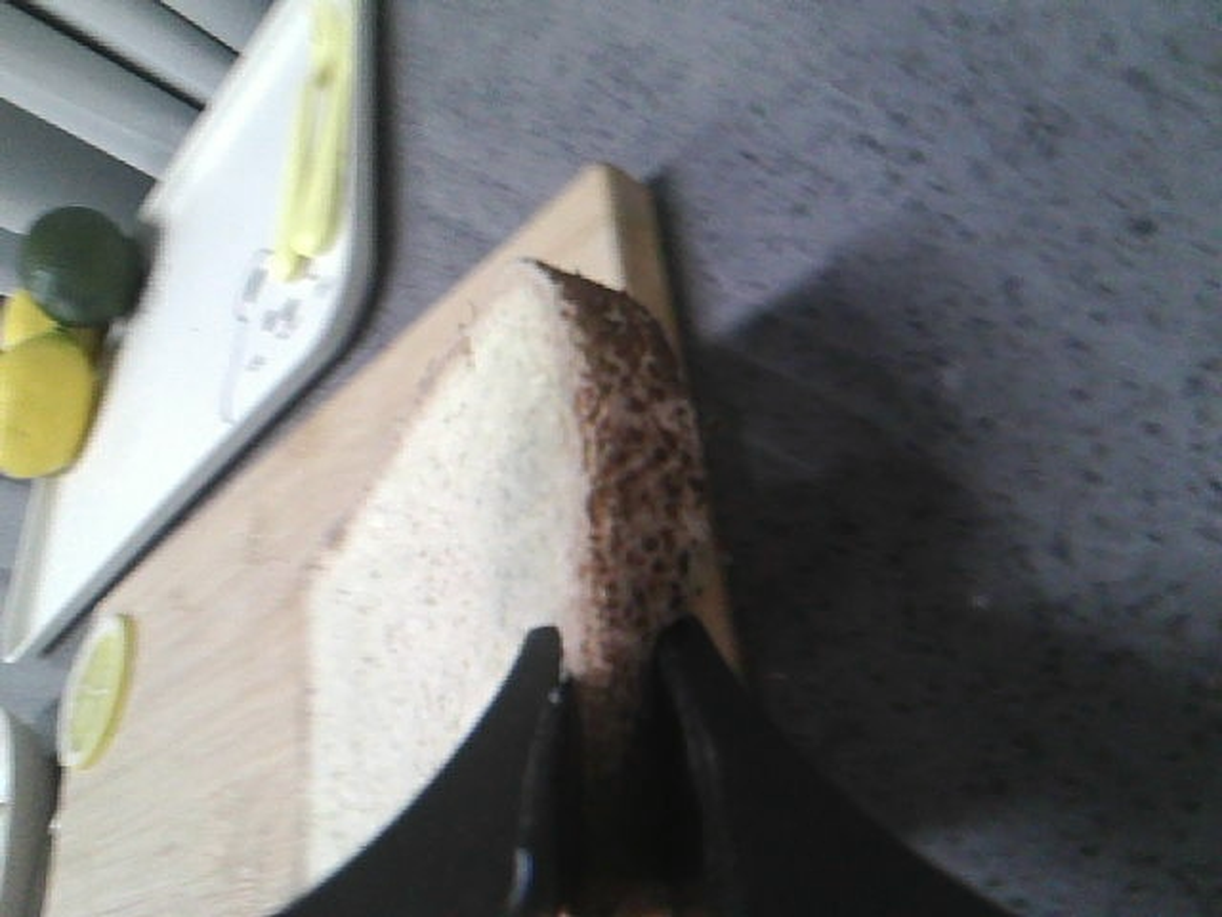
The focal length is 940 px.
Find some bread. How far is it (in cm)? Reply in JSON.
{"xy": [537, 501], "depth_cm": 13.0}
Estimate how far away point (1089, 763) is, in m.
0.125
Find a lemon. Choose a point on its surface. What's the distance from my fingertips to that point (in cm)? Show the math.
Where the fingertips would meet: pixel (629, 694), depth ≈ 11.7 cm
Lemon: pixel (48, 386), depth ≈ 55.4 cm
Forward = object depth − fingertip depth = 55.4 − 11.7 = 43.7 cm
Right of the fingertips ≈ -32.8 cm
Down from the fingertips ≈ -6.1 cm
Straight-line distance = √(forward² + right² + down²) = √(43.7² + (-32.8)² + (-6.1)²) = 55.0 cm
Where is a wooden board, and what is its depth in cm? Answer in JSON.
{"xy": [184, 820], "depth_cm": 28.0}
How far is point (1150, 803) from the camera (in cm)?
11.8
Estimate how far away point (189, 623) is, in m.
0.324
